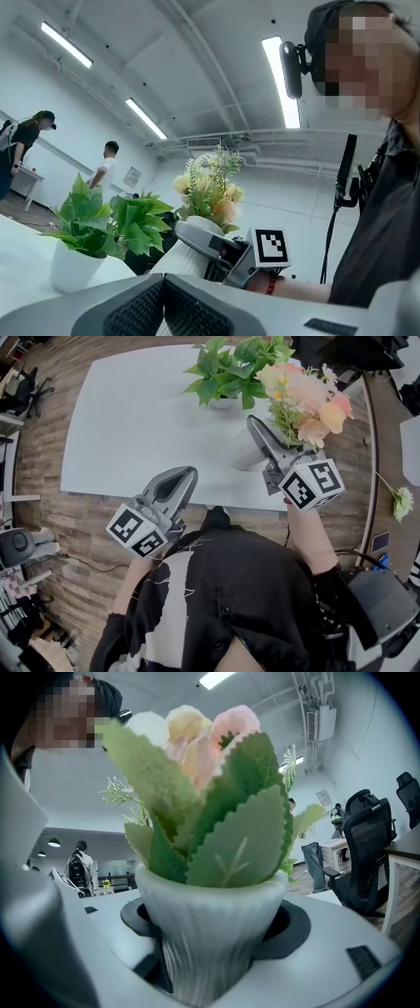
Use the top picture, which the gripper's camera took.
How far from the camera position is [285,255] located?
0.21 meters

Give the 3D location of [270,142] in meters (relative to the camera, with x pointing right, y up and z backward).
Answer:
(1.218, 0.518, -3.330)

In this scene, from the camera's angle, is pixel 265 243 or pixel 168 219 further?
pixel 168 219

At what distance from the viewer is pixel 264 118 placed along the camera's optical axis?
3.27 metres

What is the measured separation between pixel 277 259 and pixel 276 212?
3071mm

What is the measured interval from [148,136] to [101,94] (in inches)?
67.28

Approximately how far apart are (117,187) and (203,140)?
2.69 m

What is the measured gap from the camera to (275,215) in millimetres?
2940

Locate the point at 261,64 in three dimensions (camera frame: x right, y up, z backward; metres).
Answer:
(0.866, 1.601, -2.397)

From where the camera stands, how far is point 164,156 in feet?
16.65

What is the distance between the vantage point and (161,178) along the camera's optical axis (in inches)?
185.99

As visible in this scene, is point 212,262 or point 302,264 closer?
point 212,262

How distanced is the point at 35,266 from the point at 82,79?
173.71 inches

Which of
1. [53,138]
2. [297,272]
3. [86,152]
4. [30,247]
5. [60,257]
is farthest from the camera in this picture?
[86,152]

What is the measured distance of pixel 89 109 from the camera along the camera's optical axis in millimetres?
3296

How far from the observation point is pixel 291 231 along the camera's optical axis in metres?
2.64

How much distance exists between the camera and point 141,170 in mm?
4553

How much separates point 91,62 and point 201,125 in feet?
8.84

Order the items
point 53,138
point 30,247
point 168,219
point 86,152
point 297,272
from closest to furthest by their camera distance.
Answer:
1. point 30,247
2. point 168,219
3. point 297,272
4. point 53,138
5. point 86,152

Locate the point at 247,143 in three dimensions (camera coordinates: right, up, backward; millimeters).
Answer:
(761, 500, -3409)

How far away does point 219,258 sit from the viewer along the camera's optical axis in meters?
0.21

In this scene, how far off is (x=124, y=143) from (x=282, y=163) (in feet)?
12.91

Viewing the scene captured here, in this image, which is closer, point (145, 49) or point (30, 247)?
point (30, 247)
